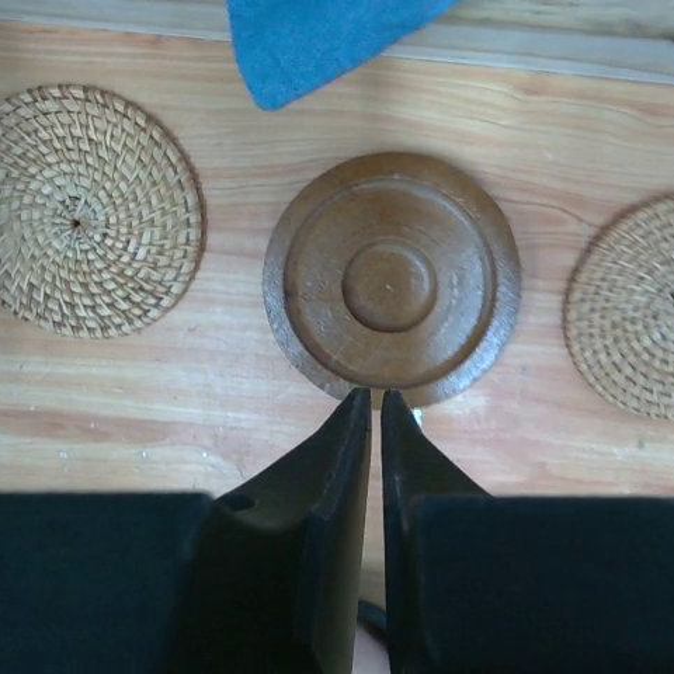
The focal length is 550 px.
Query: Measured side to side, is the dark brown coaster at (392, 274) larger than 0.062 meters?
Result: yes
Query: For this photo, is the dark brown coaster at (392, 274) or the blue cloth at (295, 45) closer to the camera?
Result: The blue cloth sits closer.
